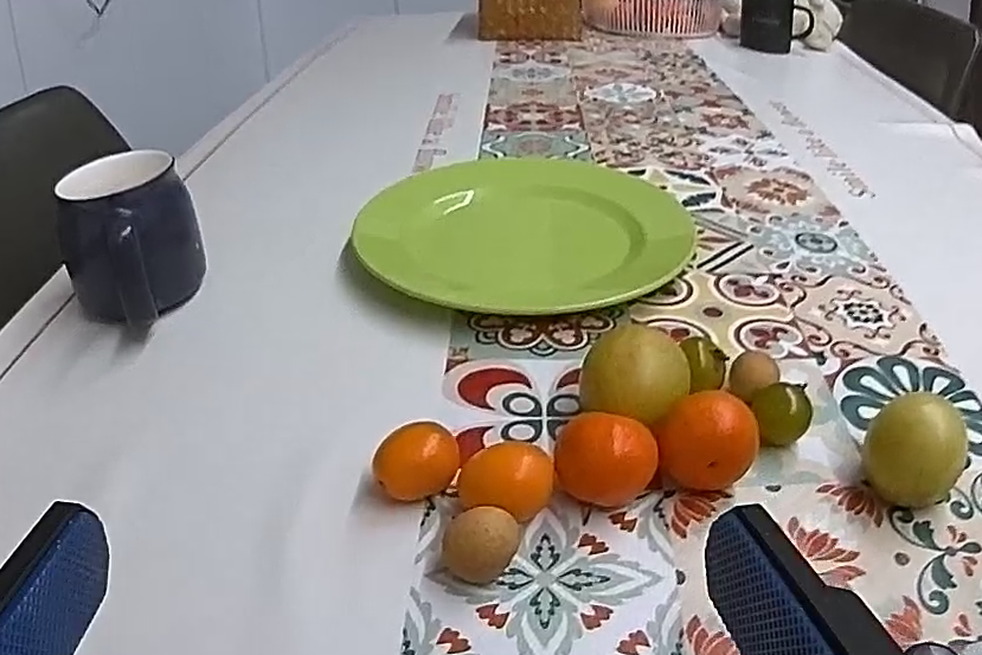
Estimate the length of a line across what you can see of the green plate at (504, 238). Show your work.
Actual size ≈ 21.7 cm
Edge pixels: (351, 237), (694, 237)
Size in the image = 694 − 351 = 343 px
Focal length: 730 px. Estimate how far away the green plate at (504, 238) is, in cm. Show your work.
Depth = focal length × actual size ÷ size in the image = 730 × 21.7 ÷ 343 = 46.2 cm
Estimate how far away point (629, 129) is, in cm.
66.3
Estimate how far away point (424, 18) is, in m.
1.270
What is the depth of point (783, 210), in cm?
49.9
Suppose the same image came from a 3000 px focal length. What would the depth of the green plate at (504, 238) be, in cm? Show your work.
Depth = focal length × actual size ÷ size in the image = 3000 × 21.7 ÷ 343 = 189.8 cm
